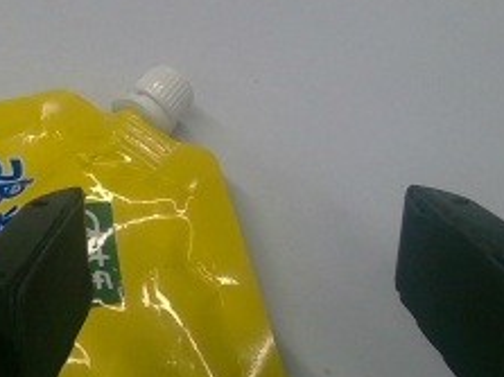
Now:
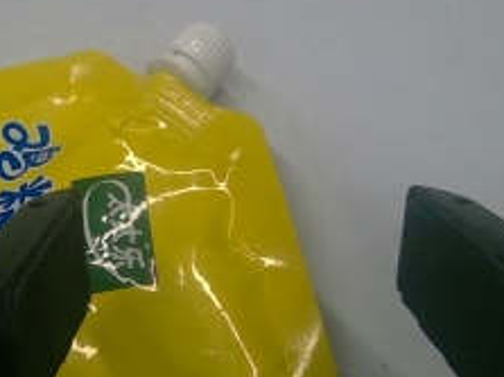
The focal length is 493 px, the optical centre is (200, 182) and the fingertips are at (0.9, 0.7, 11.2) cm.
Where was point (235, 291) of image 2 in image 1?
[194, 308]
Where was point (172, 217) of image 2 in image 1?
[137, 243]
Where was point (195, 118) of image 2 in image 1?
[157, 152]
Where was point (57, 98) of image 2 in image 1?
[29, 134]
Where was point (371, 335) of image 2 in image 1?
[314, 345]
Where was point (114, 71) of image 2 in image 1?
[83, 109]
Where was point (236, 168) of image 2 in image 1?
[194, 197]
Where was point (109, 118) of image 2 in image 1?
[78, 153]
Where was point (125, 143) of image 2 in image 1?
[93, 175]
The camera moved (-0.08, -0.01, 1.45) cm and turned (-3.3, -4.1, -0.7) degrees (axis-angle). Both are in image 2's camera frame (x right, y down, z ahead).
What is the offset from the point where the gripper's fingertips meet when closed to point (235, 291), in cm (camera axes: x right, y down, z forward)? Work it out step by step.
In image 1: (194, 308)
Lens distortion: small
Corrected for the turn = (194, 308) rotated by (3.3, 4.1, 0.7) degrees = (228, 278)
Disparity in y = 278 − 291 = -13 px
Pixels from centre = 278 − 182 = 96 px
Depth = (focal length × move down − pixels from centre × move ahead) / disparity = (493 × (-0.01) − 96 × 1.45) / (-13) = (-4.93 − 139.2) / (-13) = -144.13 / (-13) = 11.1 cm
Right of the camera = (x − centre x) × depth / focal length = (235 − 200) × 11.1 / 493 = 0.8 cm
Down from the camera = (y − centre y) × depth / focal length = (291 − 182) × 11.1 / 493 = 2.5 cm
From the fingertips = (right, down, depth) − fingertips = (0.8, 2.5, 11.1) − (0.9, 0.7, 11.2) = (-0.1, 1.8, -0.1) cm
If I closed now, would that point be between the fingertips? maybe
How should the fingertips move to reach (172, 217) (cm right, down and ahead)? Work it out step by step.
In image 1: (137, 243)
Lens distortion: small
Corrected for the turn = (137, 243) rotated by (3.3, 4.1, 0.7) degrees = (172, 213)
Disparity in y = 213 − 217 = -4 px, too small to triangulate
Estimated depth ≈ 12.2 cm
Right of the camera = (x − centre x) × depth / focal length = (172 − 200) × 12.2 / 493 = -0.7 cm
Down from the camera = (y − centre y) × depth / focal length = (217 − 182) × 12.2 / 493 = 0.9 cm
From the fingertips = (right, down, depth) − fingertips = (-0.7, 0.9, 12.2) − (0.9, 0.7, 11.2) = (-1.6, 0.2, 1.0) cm
If I closed now, would that point be between the fingertips? maybe
